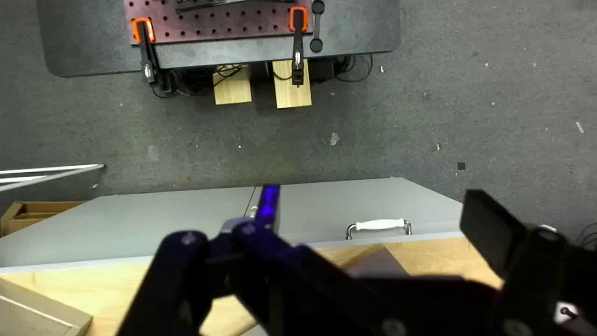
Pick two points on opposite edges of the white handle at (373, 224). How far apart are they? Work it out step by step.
True size ≈ 10.3 cm
Edges: (355, 226), (404, 222)
Size in pixels = √((404 - 355)² + (226 - 222)²) = 49 px
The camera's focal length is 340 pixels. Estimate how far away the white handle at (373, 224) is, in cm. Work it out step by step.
Depth = focal length × true size / size in pixels = 340 × 10.3 / 49 = 71.5 cm
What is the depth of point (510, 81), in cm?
162.1
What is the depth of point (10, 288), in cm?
63.5
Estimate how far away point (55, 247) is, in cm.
84.1
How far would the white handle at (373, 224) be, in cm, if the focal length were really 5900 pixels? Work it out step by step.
Depth = focal length × true size / size in pixels = 5900 × 10.3 / 49 = 1240.2 cm
